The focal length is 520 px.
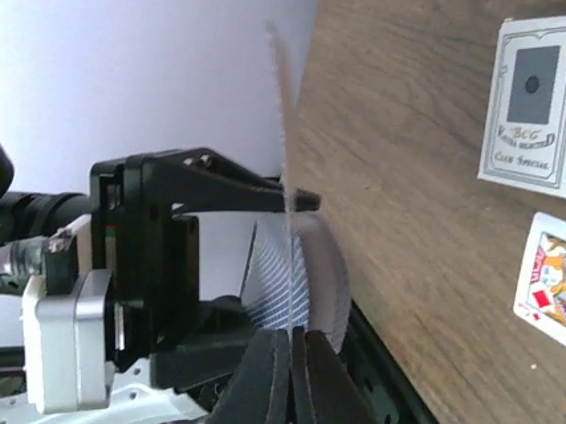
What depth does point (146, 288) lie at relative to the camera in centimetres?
24.0

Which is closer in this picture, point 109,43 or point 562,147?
point 562,147

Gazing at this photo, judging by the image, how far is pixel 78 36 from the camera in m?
0.564

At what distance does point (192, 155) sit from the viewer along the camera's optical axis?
25.3 cm

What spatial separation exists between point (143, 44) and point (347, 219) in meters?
0.316

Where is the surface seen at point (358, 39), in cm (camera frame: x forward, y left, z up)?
(48.4, -7.2, 16.6)

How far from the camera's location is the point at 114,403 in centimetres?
42.0

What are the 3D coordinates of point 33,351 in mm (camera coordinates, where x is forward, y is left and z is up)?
(178, 84, -47)

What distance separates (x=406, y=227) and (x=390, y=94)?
11.3 centimetres

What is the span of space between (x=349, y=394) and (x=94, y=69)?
596 millimetres

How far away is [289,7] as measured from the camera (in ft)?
2.033

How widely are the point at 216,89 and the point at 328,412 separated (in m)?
0.614

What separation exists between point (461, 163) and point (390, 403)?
7.60 inches

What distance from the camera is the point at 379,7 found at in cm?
44.9

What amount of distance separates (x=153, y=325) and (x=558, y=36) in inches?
9.69

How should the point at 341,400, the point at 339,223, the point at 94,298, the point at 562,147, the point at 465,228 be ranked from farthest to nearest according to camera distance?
1. the point at 339,223
2. the point at 465,228
3. the point at 562,147
4. the point at 94,298
5. the point at 341,400

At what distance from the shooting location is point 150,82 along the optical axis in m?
0.614

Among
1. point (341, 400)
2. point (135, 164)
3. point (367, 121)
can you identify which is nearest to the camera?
point (341, 400)

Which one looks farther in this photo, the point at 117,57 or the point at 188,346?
the point at 117,57

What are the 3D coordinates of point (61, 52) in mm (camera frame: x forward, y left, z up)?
(566, 249, 180)

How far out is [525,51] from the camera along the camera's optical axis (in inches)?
10.74

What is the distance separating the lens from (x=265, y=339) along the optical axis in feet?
0.284
